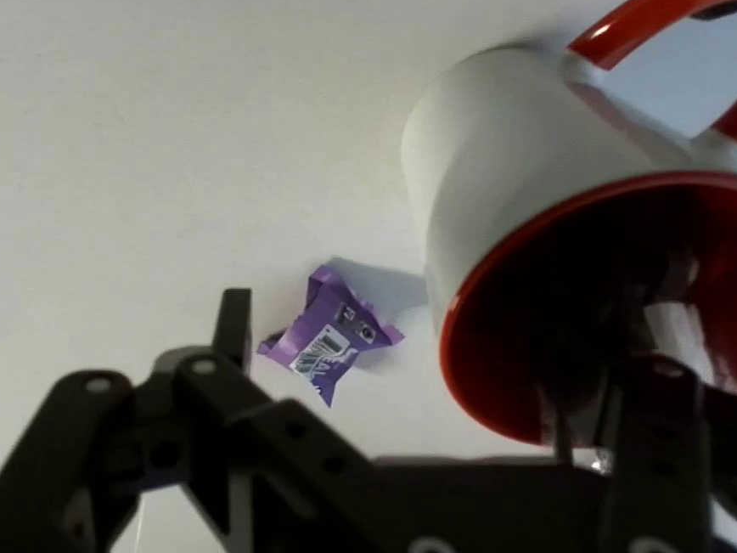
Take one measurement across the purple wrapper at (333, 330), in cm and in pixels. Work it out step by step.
True size ≈ 4.4 cm
Edge pixels: (297, 371), (362, 300)
Apparent size = √((362 - 297)² + (371 - 300)²) = 96 px
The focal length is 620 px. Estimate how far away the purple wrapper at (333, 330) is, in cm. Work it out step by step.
Distance = focal length · true size / apparent size = 620 · 4.4 / 96 = 28.4 cm
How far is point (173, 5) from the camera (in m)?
0.21
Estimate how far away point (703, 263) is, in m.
0.17
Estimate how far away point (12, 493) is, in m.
0.09
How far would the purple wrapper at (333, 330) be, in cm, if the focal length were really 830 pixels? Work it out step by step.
Distance = focal length · true size / apparent size = 830 · 4.4 / 96 = 38.0 cm
